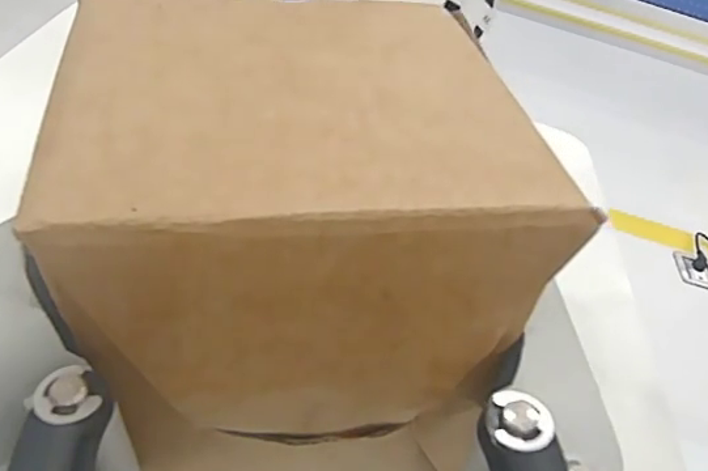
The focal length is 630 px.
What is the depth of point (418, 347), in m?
0.101
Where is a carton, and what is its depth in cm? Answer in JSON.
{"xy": [288, 192], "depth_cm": 8.4}
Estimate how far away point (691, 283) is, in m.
1.632
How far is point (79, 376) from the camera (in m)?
0.091
